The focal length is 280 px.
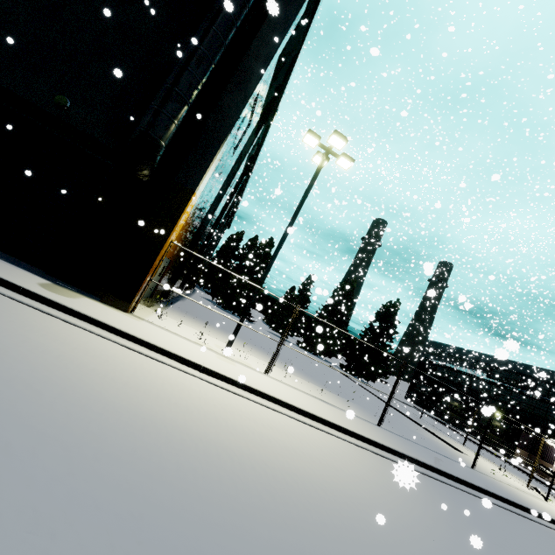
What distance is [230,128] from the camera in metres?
10.7

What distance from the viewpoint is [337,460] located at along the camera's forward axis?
6831 mm

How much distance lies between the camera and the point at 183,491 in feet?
11.3

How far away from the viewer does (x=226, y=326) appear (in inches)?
889

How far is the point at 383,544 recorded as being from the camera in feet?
14.6

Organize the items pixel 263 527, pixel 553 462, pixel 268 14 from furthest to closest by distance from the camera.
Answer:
pixel 553 462, pixel 268 14, pixel 263 527

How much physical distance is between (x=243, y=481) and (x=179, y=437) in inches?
48.3

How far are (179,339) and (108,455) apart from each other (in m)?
6.59

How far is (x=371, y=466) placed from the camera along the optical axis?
768 centimetres

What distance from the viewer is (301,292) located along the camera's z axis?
45.0 meters

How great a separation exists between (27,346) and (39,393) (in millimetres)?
1626

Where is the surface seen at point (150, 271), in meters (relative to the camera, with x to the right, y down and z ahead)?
(-4.52, -0.19, 9.93)

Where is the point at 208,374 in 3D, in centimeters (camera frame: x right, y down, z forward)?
(-200, 282, 814)

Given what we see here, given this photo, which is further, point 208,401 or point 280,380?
point 280,380

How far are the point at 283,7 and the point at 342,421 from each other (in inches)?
637

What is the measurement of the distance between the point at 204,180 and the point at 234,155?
904 cm

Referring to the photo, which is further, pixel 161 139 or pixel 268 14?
pixel 268 14

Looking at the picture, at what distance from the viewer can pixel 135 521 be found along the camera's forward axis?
9.05ft

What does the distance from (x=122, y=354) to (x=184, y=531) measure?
4730mm

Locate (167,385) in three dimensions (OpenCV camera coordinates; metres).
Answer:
(-2.46, 2.42, 6.24)

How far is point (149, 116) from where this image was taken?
8.62 m

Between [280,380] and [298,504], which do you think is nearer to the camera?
[298,504]

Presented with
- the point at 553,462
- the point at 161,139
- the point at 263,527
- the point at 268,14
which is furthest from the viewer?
the point at 553,462
